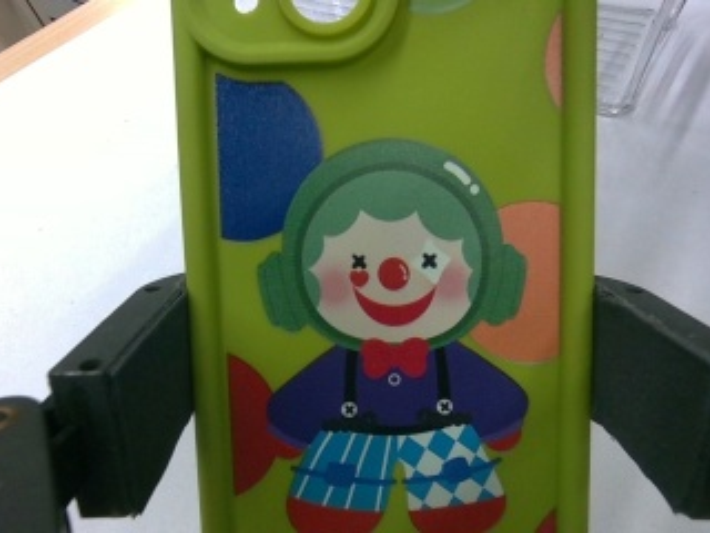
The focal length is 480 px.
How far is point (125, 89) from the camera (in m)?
0.30
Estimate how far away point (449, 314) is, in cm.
7.9
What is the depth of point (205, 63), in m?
0.08
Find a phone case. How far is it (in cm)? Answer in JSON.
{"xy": [387, 116], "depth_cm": 7.6}
